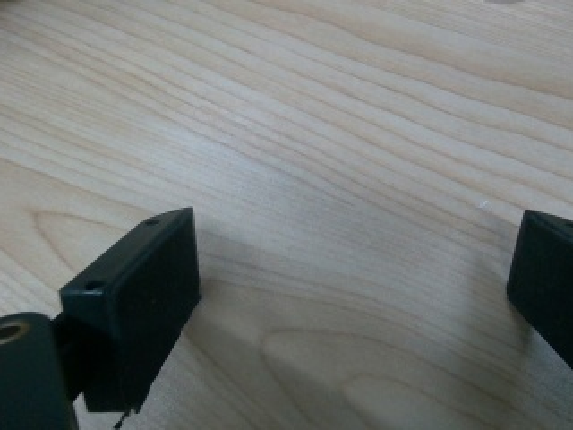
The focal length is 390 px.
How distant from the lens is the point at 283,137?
12.5 centimetres

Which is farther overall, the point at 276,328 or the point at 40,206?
the point at 40,206

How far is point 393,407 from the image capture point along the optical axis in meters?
0.088

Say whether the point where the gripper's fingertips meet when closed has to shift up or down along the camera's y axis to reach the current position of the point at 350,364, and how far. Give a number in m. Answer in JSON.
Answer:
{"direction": "down", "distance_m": 0.030}

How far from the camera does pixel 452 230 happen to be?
0.347ft

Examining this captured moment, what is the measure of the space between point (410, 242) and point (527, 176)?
43mm

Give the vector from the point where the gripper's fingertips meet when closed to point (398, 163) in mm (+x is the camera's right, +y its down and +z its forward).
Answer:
(17, -22, 6)

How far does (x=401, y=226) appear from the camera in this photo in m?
0.108

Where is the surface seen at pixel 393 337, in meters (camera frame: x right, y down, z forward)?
(0.026, 0.030, 0.095)

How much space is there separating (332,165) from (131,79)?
0.260 feet

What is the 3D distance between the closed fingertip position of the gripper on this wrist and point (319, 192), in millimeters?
15

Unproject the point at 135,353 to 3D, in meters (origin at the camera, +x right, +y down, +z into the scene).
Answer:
(-0.025, 0.023, 0.067)

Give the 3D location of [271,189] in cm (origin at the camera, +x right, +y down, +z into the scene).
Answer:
(-0.4, -0.8, 11.6)

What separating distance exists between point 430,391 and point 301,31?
12.9 cm

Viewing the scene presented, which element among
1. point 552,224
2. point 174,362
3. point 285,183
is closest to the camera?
point 552,224

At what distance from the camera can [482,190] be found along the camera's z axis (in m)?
0.111

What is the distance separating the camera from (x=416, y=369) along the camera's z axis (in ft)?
0.298

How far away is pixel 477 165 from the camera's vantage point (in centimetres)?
11.5

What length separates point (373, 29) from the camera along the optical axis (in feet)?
0.478

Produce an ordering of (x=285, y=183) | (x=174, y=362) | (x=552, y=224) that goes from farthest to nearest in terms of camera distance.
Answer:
(x=285, y=183)
(x=174, y=362)
(x=552, y=224)

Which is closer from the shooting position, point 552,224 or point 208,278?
point 552,224

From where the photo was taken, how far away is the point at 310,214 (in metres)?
0.111

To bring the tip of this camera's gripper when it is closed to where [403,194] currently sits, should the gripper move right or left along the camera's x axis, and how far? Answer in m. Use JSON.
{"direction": "right", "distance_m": 0.017}

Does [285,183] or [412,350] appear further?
[285,183]

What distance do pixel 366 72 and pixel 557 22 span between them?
0.264 ft

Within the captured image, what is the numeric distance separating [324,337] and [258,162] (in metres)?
0.056

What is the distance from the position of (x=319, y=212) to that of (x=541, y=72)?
0.317 feet
